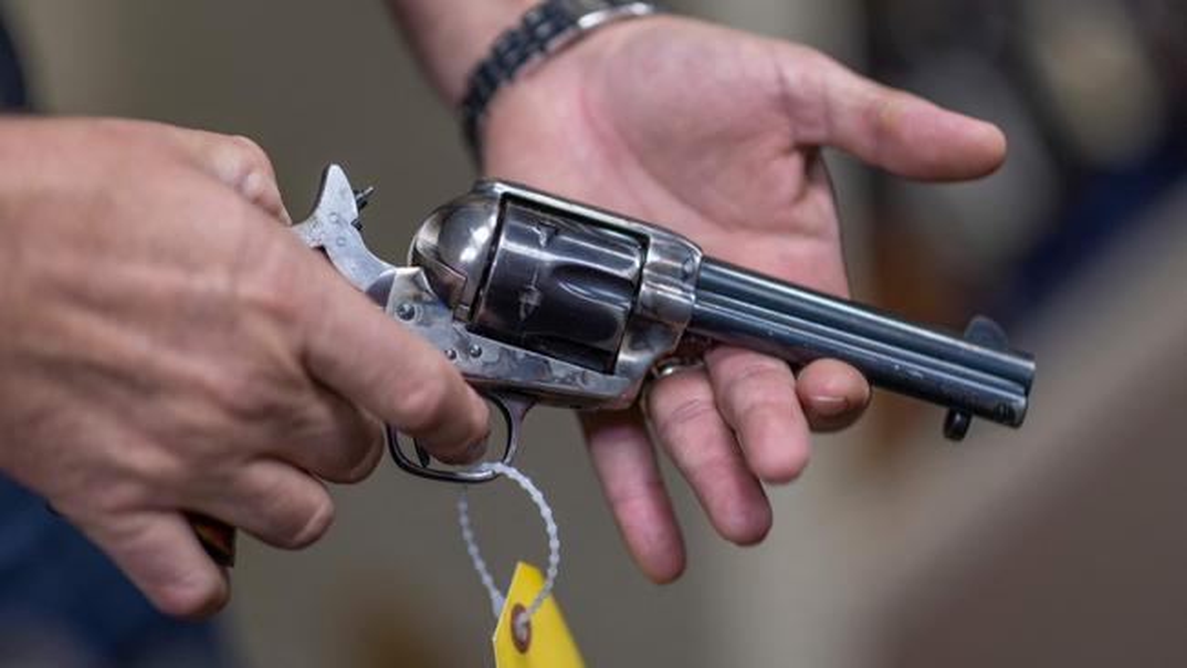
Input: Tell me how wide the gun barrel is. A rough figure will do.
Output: 2 cm
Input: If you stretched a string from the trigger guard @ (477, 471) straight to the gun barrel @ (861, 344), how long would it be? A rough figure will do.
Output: 13 cm
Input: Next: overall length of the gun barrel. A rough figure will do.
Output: 11 cm
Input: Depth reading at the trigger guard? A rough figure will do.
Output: 66 cm
